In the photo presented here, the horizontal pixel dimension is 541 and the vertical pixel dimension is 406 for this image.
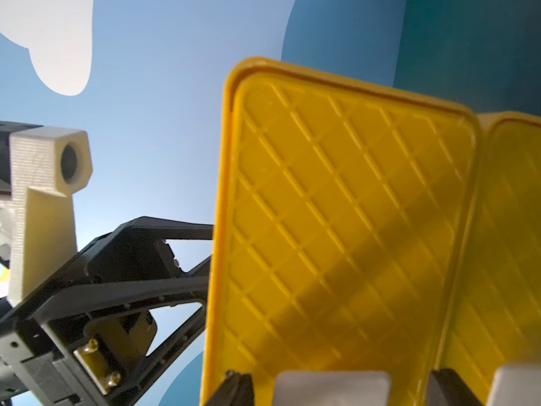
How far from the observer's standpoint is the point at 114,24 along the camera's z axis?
0.61m

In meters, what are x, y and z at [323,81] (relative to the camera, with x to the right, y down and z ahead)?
(0.014, -0.029, 0.082)

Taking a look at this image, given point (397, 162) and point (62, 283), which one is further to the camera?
point (62, 283)

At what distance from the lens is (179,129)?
0.64m

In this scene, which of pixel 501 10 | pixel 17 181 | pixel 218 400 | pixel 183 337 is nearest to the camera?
pixel 218 400

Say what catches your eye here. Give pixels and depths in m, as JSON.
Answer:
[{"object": "drawer", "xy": [344, 216], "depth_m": 0.087}]

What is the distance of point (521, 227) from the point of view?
8.8cm

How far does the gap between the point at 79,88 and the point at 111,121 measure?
67 millimetres

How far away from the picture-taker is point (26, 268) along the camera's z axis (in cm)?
18.7

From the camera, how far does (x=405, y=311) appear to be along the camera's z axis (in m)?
0.09

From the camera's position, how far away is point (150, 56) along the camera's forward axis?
0.62 meters

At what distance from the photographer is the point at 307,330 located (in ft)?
0.30

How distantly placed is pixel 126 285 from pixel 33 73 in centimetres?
59.4

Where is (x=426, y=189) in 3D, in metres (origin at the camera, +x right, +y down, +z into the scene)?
(0.044, -0.004, 0.085)

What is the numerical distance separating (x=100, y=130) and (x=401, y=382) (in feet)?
2.17

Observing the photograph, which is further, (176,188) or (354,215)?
(176,188)

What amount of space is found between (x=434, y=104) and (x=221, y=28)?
1.951 feet

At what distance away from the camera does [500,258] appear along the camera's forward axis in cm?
8.9
